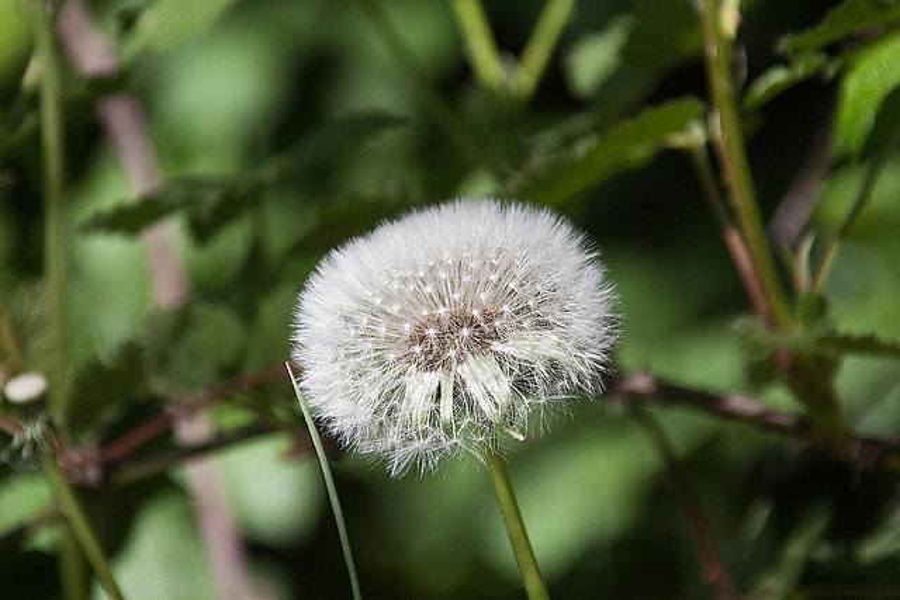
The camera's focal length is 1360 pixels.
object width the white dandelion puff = 4.4 centimeters
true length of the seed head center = 1.3 centimeters
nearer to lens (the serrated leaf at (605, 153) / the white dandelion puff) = the white dandelion puff
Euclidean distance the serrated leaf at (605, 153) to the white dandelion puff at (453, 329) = 4.7 centimeters
